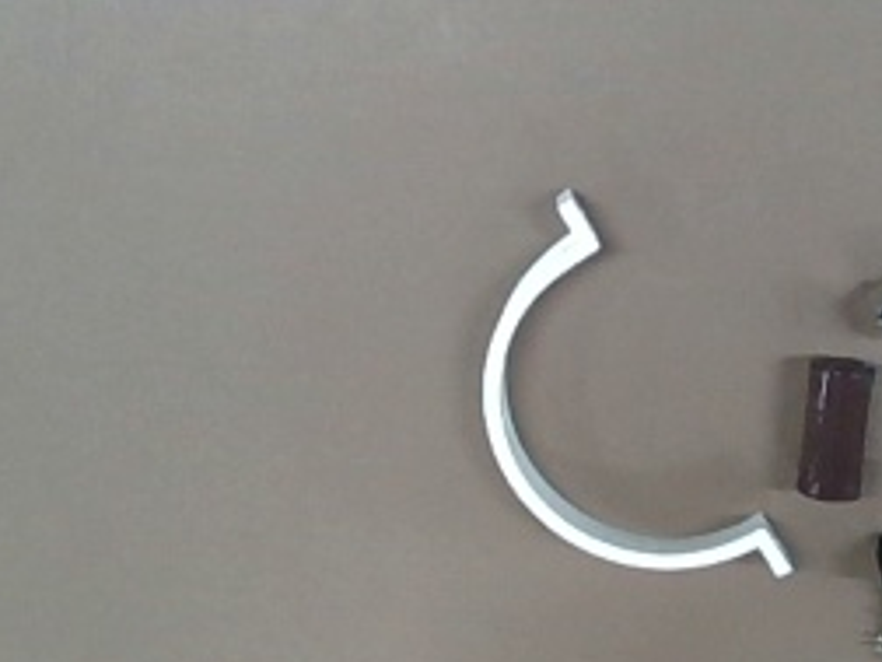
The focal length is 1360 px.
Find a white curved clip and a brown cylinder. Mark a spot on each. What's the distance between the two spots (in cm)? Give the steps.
White curved clip: pixel (740, 537), depth ≈ 61.8 cm
Brown cylinder: pixel (834, 432), depth ≈ 60.4 cm
Difference in the image plane ≈ 6.3 cm
Depth difference = 61.8 − 60.4 = 1.4 cm
Straight-line distance = √(difference in the image plane² + depth difference²) = √(6.3² + 1.4²) = 6.5 cm
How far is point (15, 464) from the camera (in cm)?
64.8
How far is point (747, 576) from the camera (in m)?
0.641
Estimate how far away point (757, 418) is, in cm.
62.5
